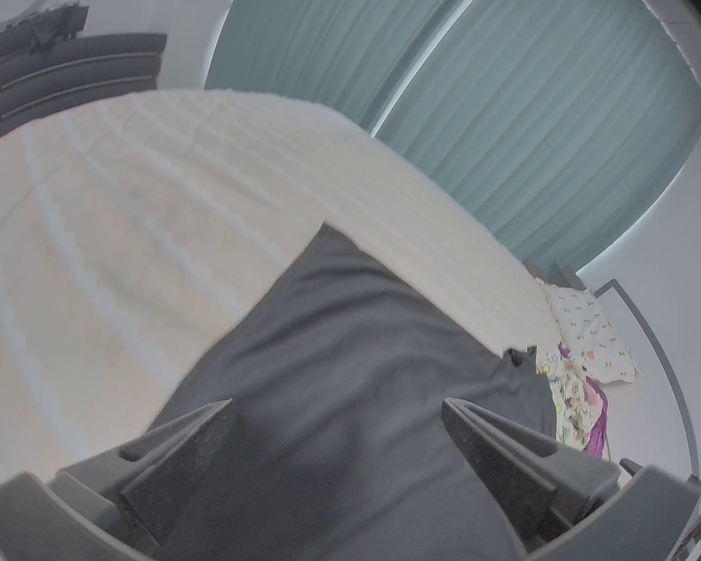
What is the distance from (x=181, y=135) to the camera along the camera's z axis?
276 millimetres

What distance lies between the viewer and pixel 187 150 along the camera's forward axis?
0.260m

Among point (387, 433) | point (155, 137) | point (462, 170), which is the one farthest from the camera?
point (462, 170)

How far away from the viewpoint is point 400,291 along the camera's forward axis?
288mm

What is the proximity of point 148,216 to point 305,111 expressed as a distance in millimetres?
826

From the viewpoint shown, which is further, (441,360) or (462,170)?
(462,170)

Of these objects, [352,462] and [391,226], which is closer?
[352,462]

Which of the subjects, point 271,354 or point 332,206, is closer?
point 271,354

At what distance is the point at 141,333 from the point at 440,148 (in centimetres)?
160.7

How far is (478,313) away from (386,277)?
0.247 meters

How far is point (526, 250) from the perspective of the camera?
1.434 meters

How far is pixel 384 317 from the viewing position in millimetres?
244

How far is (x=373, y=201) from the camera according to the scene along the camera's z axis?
18.10 inches

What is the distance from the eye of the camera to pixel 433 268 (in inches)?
16.24

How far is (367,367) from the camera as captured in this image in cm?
19.5

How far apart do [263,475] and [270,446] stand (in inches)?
0.76

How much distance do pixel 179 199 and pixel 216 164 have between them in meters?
0.102

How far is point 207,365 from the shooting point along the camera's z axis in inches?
5.09

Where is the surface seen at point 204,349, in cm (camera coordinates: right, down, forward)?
(-10.4, 4.8, 13.7)

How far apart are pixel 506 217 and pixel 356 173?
4.446 ft

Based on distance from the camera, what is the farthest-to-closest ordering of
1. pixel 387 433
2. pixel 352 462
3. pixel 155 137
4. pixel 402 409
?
pixel 155 137 > pixel 402 409 > pixel 387 433 > pixel 352 462

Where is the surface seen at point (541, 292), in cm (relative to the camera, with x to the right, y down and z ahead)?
(114.5, 5.3, 111.5)

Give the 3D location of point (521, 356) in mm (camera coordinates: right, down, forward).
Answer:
(343, 147, 373)
